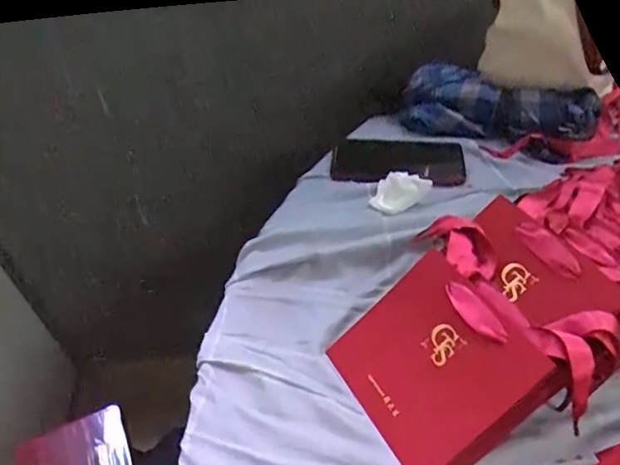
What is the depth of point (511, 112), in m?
0.66
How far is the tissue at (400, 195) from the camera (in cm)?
60.7
